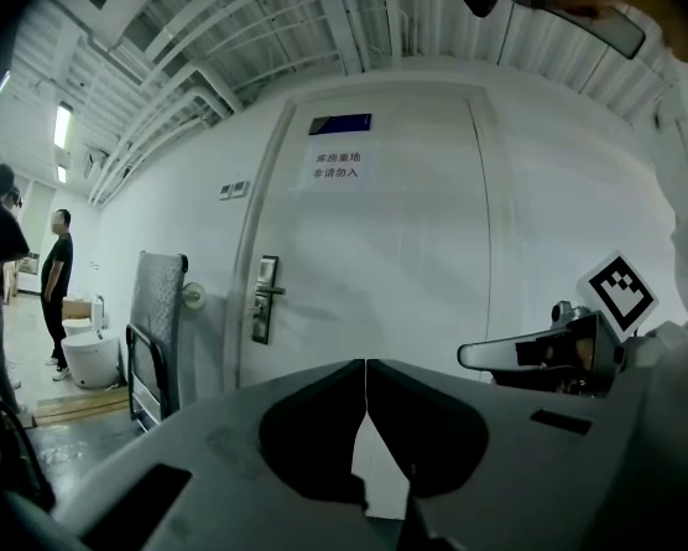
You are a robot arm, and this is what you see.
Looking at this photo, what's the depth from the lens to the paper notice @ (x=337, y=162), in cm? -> about 67.1 cm
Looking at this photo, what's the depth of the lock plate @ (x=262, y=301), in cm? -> about 67.0 cm
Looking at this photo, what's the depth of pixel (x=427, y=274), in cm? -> about 54.4 cm
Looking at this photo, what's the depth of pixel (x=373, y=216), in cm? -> about 61.0 cm
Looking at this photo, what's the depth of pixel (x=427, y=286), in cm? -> about 54.0 cm
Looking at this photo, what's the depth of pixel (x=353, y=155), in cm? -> about 65.8 cm
